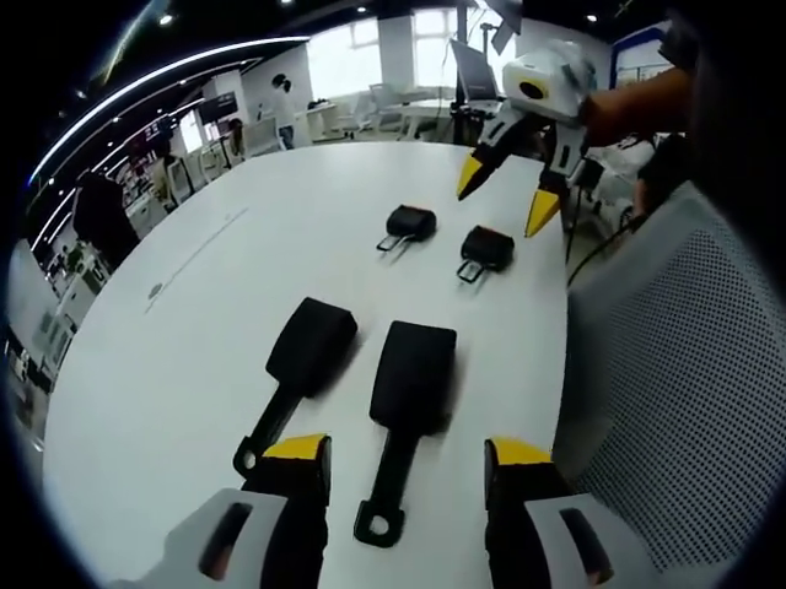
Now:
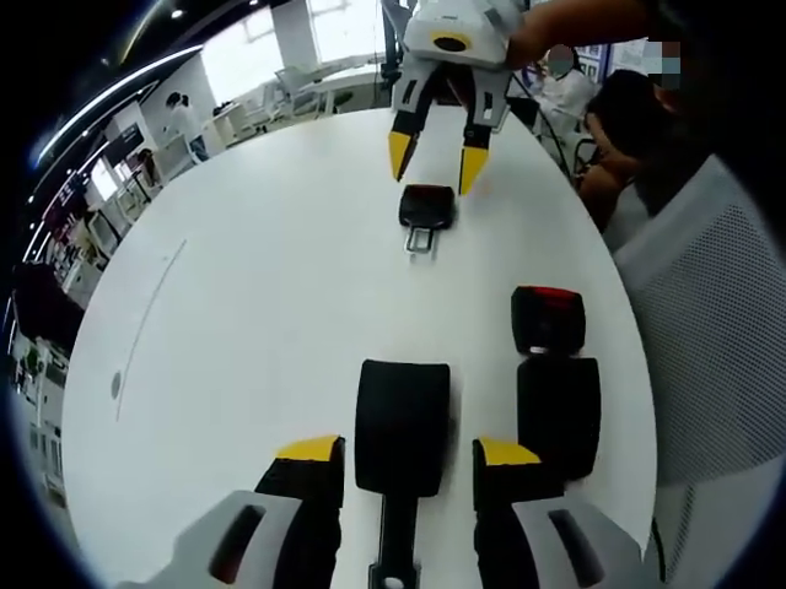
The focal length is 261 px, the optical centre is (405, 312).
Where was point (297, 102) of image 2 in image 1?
[384, 119]
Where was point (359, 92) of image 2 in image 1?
[443, 124]
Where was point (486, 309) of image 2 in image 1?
[410, 301]
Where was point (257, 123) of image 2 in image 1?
[346, 128]
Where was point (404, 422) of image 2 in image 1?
[302, 335]
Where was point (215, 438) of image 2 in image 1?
[206, 332]
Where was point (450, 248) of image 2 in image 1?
[409, 256]
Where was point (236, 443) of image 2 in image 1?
[217, 337]
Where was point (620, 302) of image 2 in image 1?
[551, 333]
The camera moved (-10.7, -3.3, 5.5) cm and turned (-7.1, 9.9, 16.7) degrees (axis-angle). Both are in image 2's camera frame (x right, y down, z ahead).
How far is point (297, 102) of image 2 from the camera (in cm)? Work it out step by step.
In image 1: (384, 119)
Lens distortion: too large to triangulate
Depth: about 154.6 cm
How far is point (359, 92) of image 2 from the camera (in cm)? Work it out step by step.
In image 1: (443, 124)
Lens distortion: too large to triangulate
Depth: about 160.1 cm
